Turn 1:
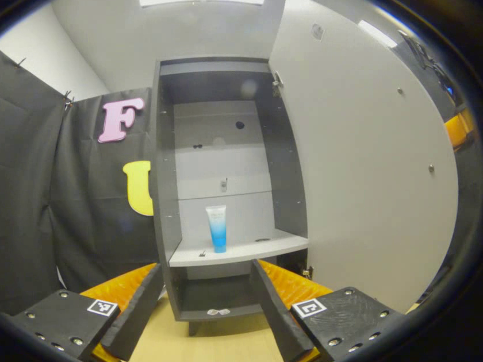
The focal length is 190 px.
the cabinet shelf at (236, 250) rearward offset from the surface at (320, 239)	9 cm.
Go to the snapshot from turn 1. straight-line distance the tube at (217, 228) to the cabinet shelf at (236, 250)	10 cm.
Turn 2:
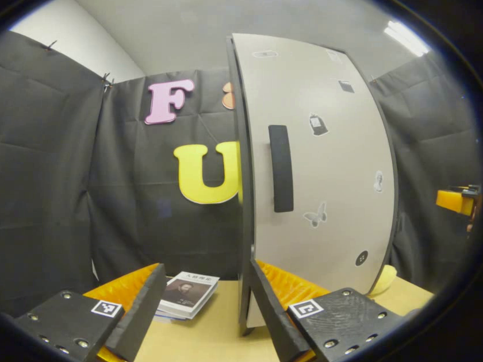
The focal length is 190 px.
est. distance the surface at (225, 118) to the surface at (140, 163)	14 cm.
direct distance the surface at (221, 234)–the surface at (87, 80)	38 cm.
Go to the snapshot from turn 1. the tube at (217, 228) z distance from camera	48 cm.
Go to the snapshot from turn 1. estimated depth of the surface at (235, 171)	77 cm.
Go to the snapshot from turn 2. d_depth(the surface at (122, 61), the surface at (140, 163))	19 cm.
